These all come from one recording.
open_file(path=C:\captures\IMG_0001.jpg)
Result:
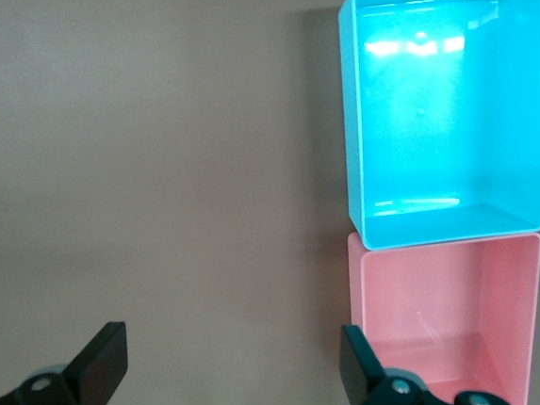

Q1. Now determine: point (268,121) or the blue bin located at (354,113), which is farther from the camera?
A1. point (268,121)

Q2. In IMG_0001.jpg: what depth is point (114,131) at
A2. 50.1 cm

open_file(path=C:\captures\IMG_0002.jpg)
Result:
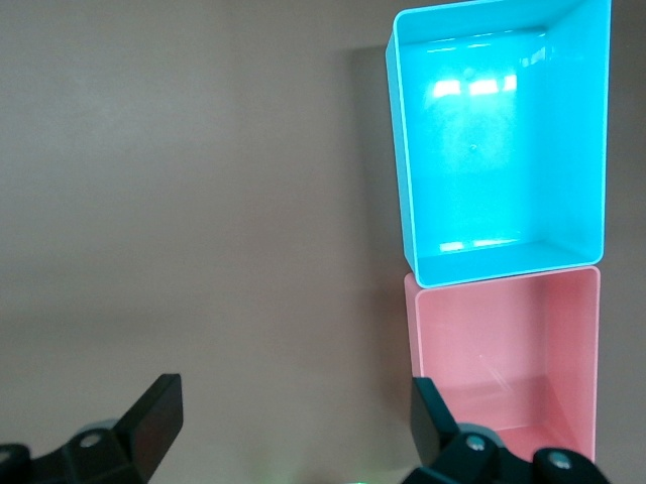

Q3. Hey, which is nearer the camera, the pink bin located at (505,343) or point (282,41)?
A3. point (282,41)

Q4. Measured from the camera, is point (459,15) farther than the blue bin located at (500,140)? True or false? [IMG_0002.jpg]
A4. false

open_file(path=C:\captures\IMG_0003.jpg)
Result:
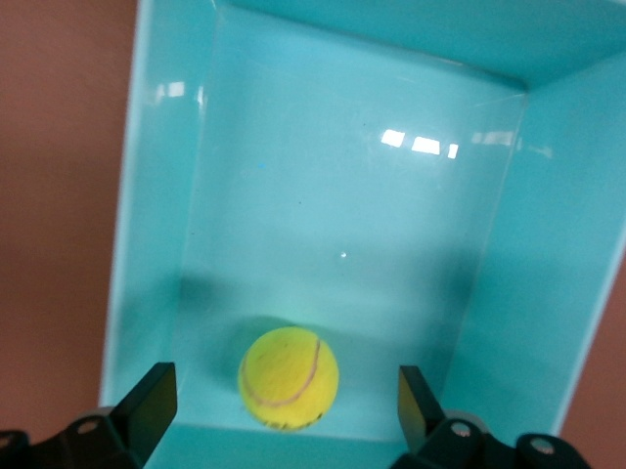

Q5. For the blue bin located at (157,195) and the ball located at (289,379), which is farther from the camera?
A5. the ball

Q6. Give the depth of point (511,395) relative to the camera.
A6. 23.1 cm

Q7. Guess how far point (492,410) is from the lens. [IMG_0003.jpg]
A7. 24.3 cm

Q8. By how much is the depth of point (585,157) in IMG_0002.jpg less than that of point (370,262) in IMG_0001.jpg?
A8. 9.3 cm

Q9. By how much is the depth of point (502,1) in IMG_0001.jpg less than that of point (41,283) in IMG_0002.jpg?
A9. 7.6 cm

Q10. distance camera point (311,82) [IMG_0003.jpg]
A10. 23.5 cm

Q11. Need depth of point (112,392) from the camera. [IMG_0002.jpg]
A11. 60.4 cm

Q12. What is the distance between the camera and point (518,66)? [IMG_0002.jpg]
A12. 52.6 cm

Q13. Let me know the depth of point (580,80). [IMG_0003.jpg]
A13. 21.7 cm

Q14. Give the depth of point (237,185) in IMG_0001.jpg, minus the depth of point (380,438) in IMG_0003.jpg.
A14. 23.7 cm

